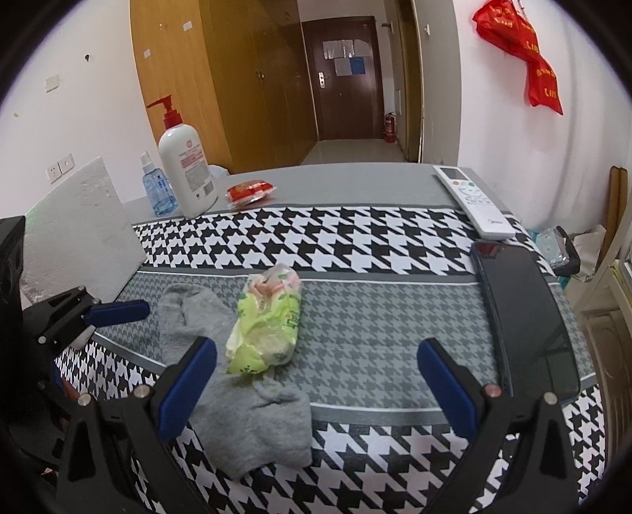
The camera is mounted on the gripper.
Prompt: Please tell me the depth of point (491, 239) as seen from the camera.
Response: approx. 20.3cm

Prompt: So which is further, point (407, 399) or point (175, 201)?
Response: point (175, 201)

Prompt: Can you tell how far point (406, 330) is from the camera?
Response: approx. 15.9cm

Prompt: Does the gap between the lens and point (233, 118) exceed 90cm?
Response: yes

Prompt: i need the depth for point (402, 105)
Response: approx. 223.9cm

